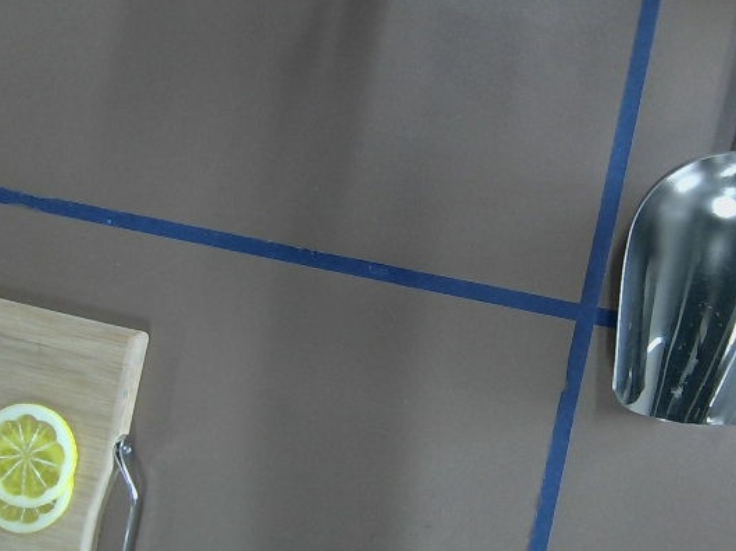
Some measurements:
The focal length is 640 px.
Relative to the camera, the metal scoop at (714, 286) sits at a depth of 12.9 in.
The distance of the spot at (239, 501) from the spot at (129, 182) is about 8.0 in.
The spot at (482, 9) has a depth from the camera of 14.5 in.
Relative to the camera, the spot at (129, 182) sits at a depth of 15.5 in.
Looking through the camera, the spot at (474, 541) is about 14.4 in away.
